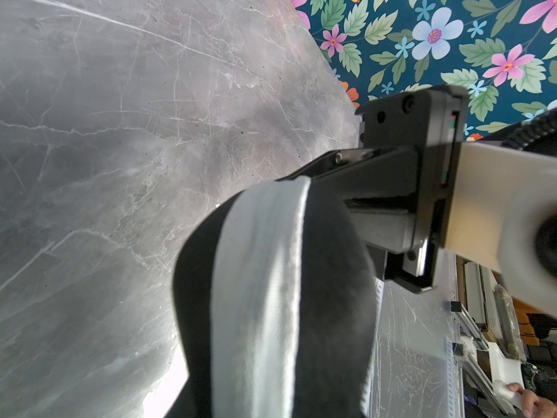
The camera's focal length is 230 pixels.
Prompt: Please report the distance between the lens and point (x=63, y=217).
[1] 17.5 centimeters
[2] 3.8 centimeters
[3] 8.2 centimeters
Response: 1

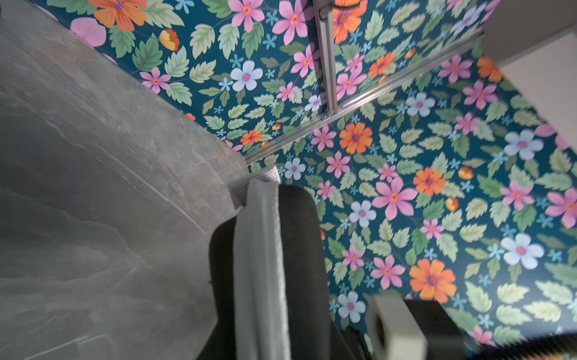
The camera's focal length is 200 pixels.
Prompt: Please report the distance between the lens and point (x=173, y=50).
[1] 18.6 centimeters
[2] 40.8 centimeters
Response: 2

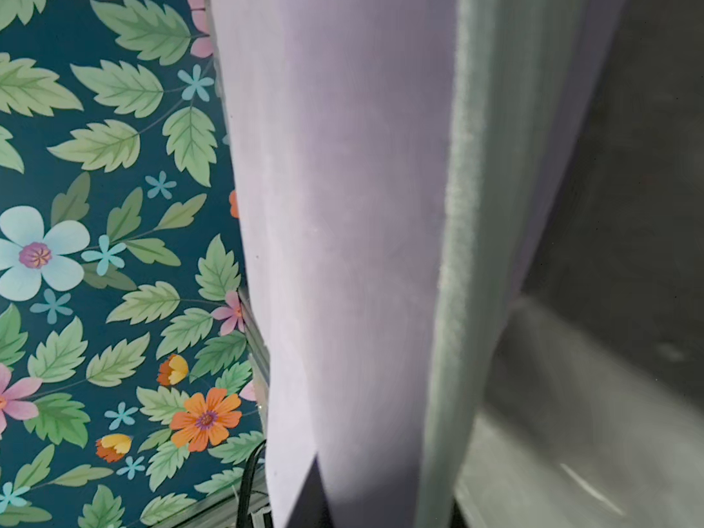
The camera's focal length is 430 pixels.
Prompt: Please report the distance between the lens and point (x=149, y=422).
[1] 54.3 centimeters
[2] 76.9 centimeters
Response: 1

